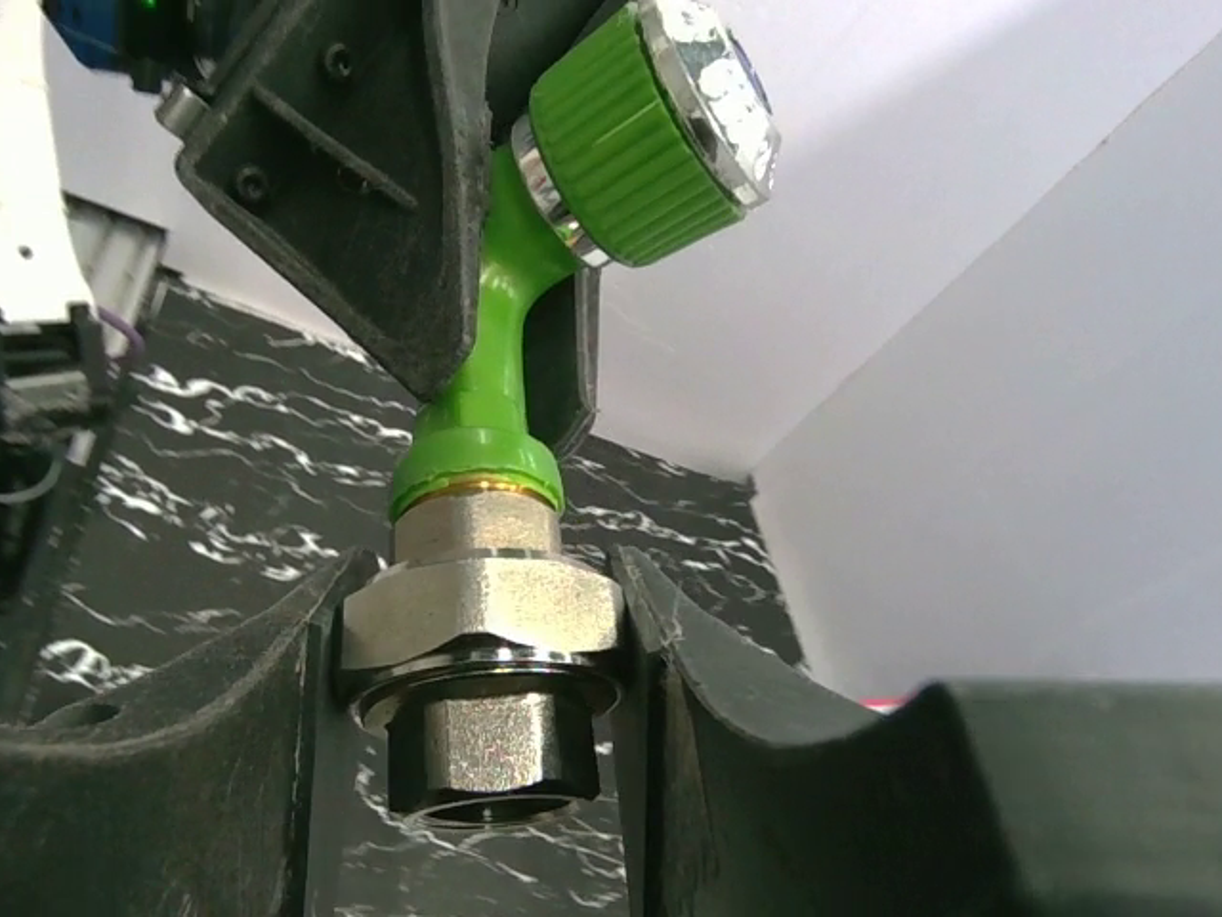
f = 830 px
I need the width of the metal fitting at (482, 625). [cm] 3.5 cm
Camera-to-metal fitting at (482, 625) range? [cm] 10.1 cm
